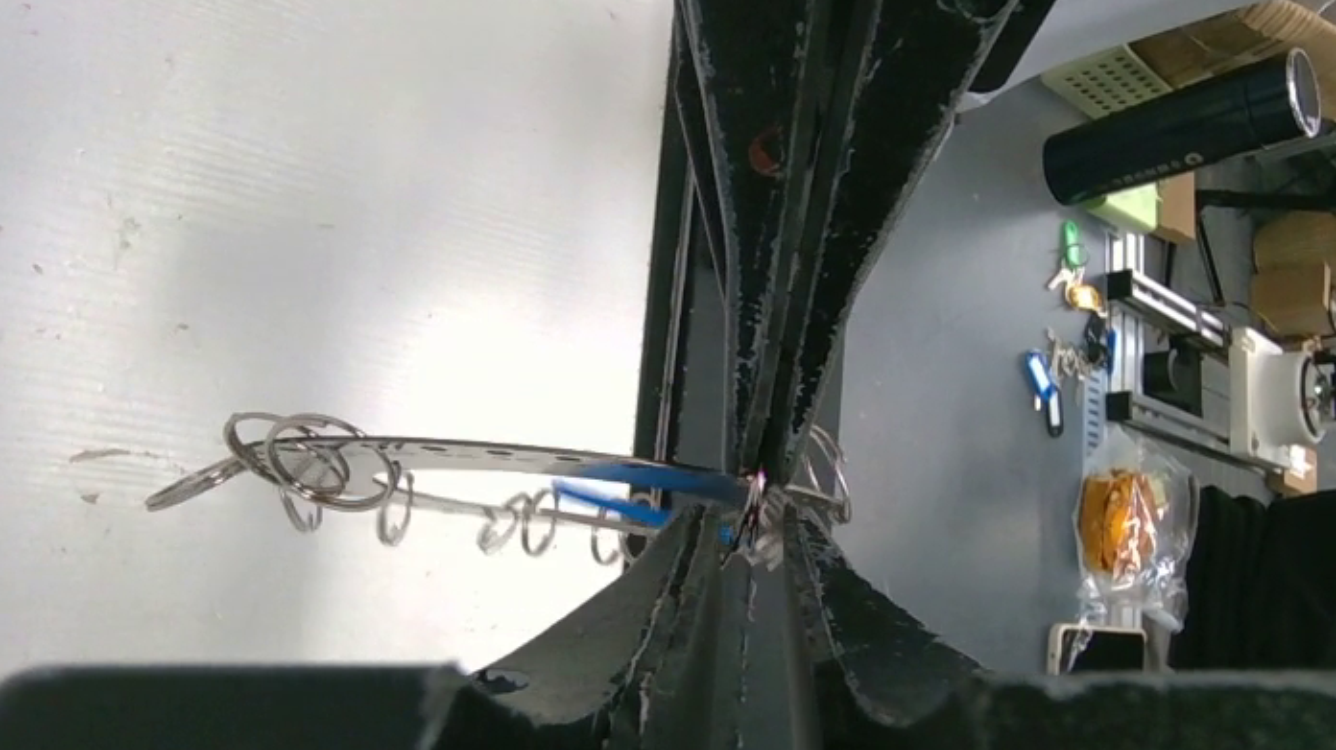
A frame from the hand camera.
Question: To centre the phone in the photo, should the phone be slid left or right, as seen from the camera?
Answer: left

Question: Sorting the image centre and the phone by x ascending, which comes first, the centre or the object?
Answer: the centre

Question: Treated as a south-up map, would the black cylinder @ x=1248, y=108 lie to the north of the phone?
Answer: no

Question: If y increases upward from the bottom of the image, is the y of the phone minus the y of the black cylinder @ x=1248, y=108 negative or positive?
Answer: negative

